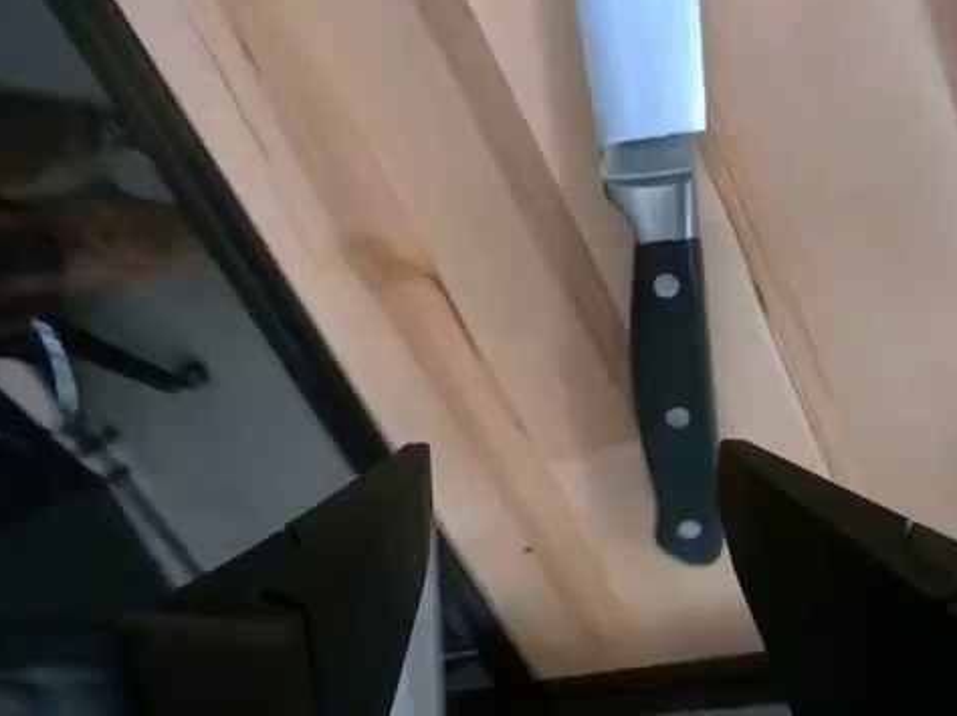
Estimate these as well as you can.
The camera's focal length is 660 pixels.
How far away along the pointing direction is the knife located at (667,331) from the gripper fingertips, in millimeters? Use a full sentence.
Measured along the approach axis, the fingertips are short of the knife located at (667,331) by 65 millimeters.
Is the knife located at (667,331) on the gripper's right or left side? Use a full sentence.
To bring the tool in line with the knife located at (667,331), nudge it right.
